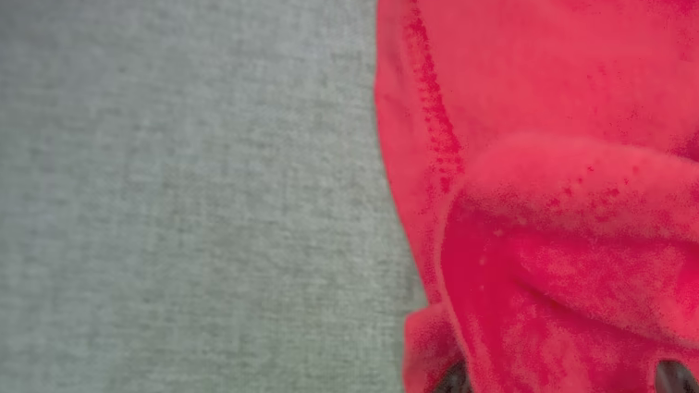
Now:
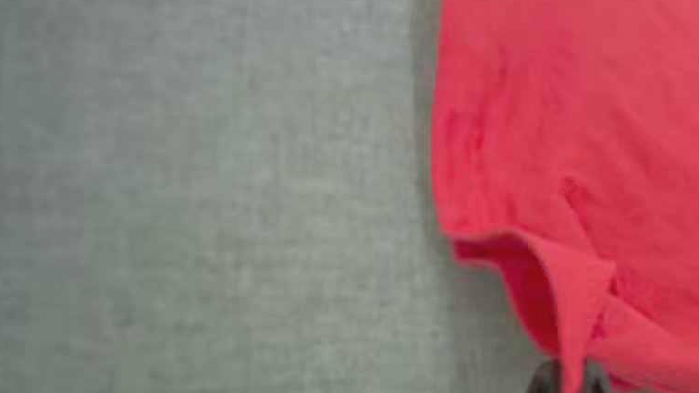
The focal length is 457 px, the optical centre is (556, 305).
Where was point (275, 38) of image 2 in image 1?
out of view
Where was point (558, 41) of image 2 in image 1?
out of view
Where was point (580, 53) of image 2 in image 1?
out of view
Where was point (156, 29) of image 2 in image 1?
out of view
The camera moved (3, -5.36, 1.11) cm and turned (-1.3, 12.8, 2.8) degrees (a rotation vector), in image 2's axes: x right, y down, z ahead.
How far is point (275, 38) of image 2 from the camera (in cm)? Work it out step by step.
Same point in image 1: out of view, so can't triangulate
Estimated depth ≈ 11.5 cm
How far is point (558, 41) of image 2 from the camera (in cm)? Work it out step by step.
Same point in image 1: out of view, so can't triangulate
Estimated depth ≈ 15.5 cm
